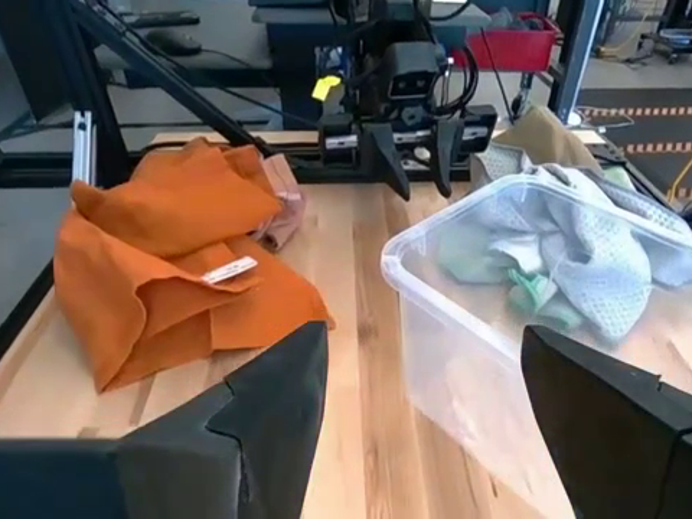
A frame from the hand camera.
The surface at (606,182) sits 19.6 inches from the camera.
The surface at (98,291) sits 16.3 inches from the camera.
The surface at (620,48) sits 178.9 inches from the camera.
